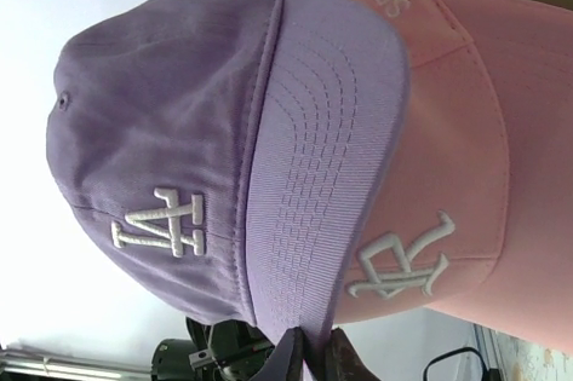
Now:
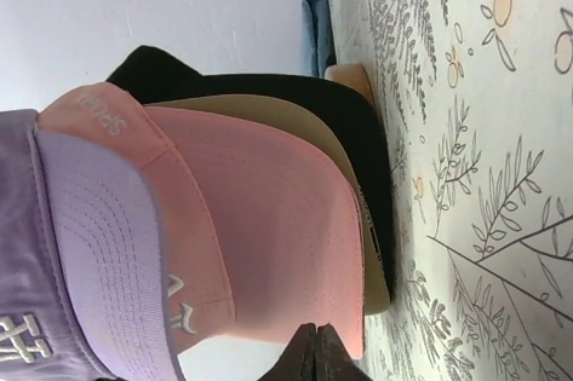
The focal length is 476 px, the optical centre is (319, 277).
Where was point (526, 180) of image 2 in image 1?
out of view
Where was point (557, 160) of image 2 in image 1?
out of view
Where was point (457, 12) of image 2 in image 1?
out of view
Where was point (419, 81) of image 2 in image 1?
out of view
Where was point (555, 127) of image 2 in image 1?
out of view
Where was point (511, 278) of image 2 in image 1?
out of view
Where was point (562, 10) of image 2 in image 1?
out of view
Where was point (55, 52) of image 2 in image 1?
out of view
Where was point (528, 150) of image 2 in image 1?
out of view
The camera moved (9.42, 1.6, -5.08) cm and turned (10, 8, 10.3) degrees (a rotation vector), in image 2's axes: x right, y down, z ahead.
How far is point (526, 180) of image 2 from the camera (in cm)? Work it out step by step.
Same point in image 1: out of view, so can't triangulate
Depth by eye ≈ 9.2 cm
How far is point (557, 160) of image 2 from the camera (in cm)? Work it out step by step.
Same point in image 1: out of view, so can't triangulate
Depth by eye ≈ 8.0 cm
